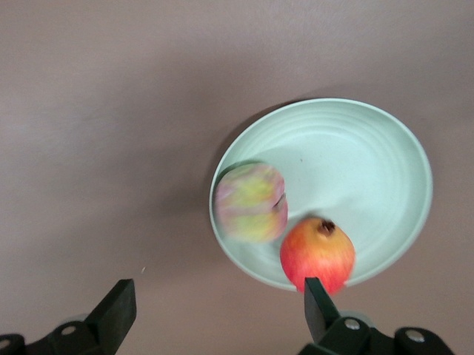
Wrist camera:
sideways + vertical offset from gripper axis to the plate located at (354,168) Right: 5.3 in; up: 2.1 in.
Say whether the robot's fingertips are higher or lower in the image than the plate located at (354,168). Lower.
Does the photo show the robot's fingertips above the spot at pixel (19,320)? Yes.
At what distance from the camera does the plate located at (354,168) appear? 11.9 in.
